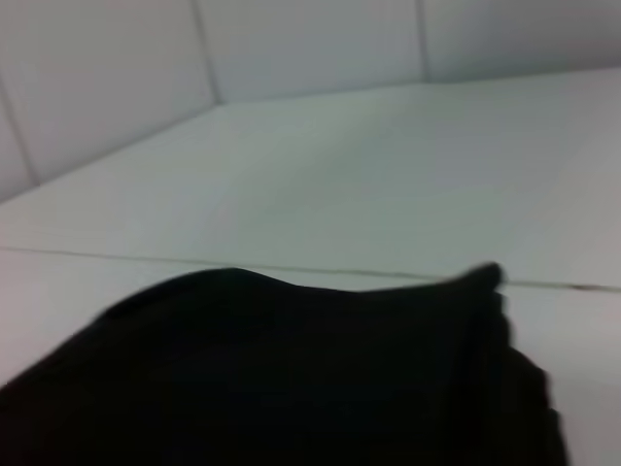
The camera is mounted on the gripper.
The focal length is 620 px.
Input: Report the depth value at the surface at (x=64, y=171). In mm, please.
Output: The surface at (x=64, y=171) sits about 921mm away.
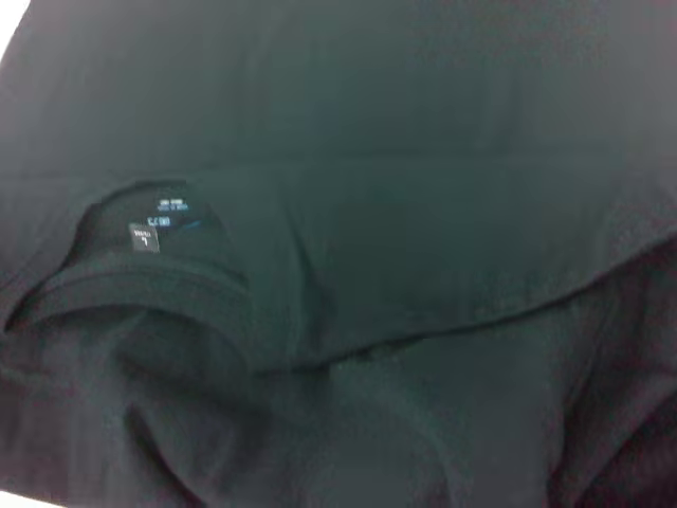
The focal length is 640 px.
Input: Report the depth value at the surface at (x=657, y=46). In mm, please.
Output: The surface at (x=657, y=46) sits about 267mm away.
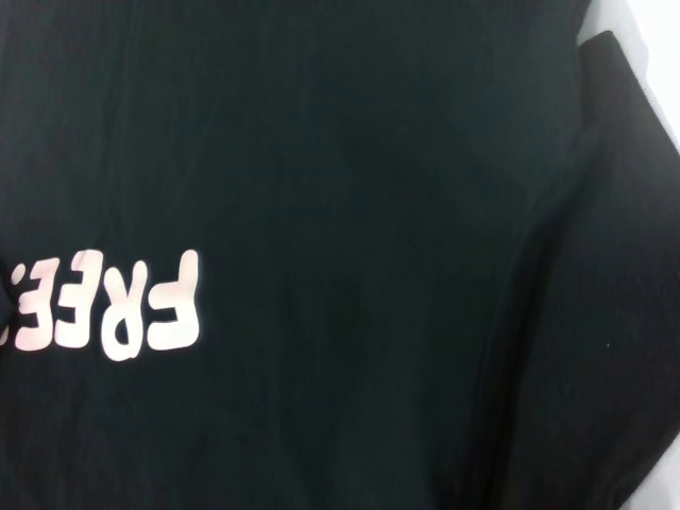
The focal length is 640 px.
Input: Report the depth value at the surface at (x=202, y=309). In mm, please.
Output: The surface at (x=202, y=309) sits about 300mm away.
